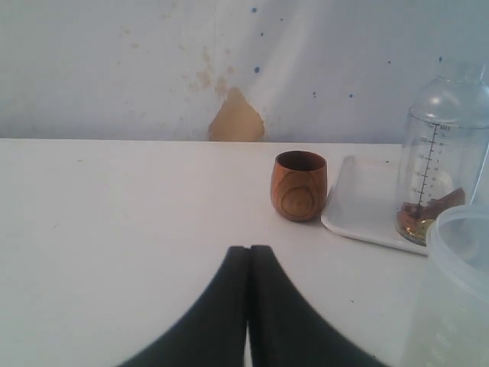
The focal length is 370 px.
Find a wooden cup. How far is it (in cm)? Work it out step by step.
Pixel: (299, 175)
Opposite edges: (271, 186), (326, 186)
Apparent size = 326 - 271 = 55 px
Actual size ~ 6.0 cm
Depth = focal length * actual size / apparent size = 370 * 6.0 / 55 = 40.4 cm
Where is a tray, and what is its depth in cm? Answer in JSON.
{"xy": [359, 212], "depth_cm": 44.1}
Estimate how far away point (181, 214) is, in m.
0.432
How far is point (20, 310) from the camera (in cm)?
29.9
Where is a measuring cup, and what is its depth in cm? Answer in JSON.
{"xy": [448, 336], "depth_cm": 21.4}
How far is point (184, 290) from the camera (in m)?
0.322
